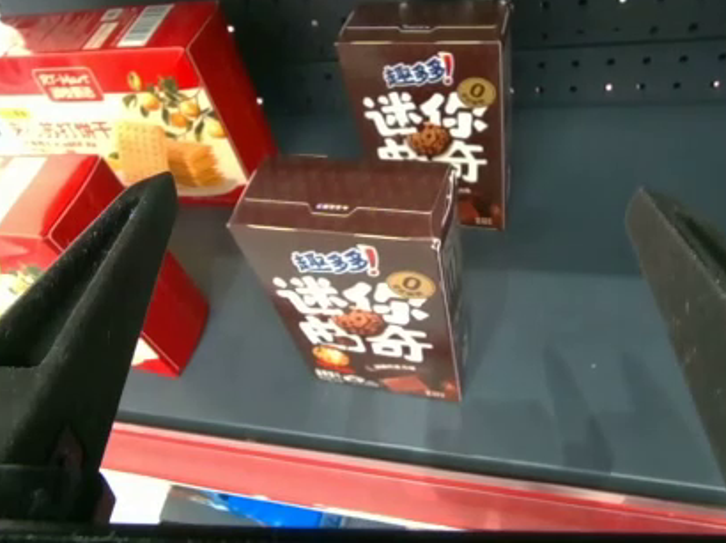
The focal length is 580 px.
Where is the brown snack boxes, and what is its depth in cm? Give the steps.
Pixel: (365, 289)
Edges: (259, 278), (454, 278)
Size in the image = 454 - 259 = 195 px
True size ≈ 8.8 cm
Depth = focal length * true size / size in the image = 580 * 8.8 / 195 = 26.2 cm
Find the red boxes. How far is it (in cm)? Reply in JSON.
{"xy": [126, 84], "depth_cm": 37.2}
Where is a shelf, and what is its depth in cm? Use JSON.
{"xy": [567, 260], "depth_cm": 37.9}
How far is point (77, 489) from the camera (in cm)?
7.8
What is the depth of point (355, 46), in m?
0.316
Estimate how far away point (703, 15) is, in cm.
39.5
